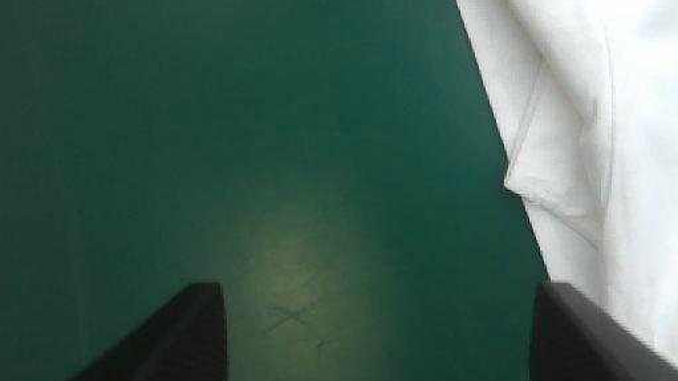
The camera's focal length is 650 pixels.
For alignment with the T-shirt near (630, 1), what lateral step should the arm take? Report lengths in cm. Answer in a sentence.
The lateral shift required before the jaws line up with the T-shirt near (630, 1) is 9.8cm right.
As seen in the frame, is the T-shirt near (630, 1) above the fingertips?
Yes.
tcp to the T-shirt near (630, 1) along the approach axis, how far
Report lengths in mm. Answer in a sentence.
To be level with the T-shirt near (630, 1), the gripper must still advance 157mm.
